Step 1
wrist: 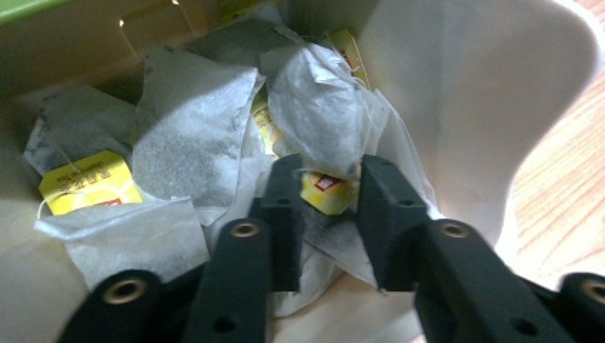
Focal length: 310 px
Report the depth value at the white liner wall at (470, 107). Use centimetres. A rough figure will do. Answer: 9 centimeters.
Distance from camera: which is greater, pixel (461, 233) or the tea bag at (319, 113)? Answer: The tea bag at (319, 113).
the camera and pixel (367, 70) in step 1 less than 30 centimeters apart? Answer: Yep.
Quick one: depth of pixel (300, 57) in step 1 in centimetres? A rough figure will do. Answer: 11 centimeters.
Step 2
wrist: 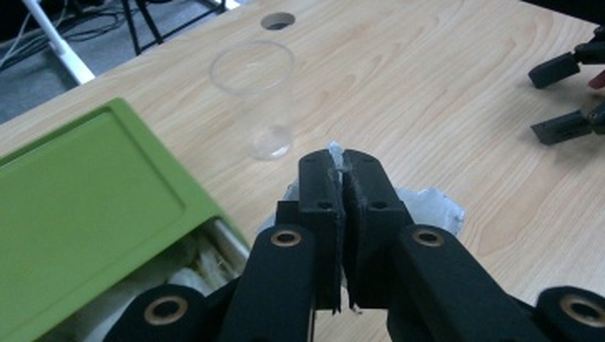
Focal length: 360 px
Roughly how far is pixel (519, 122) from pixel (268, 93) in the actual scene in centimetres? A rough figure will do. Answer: 25 centimeters.
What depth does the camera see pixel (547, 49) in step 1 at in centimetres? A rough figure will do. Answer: 6 centimeters.
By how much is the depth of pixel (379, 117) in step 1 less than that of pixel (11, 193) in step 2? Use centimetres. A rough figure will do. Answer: 8 centimeters.
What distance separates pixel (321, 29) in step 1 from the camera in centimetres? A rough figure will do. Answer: 13 centimeters.
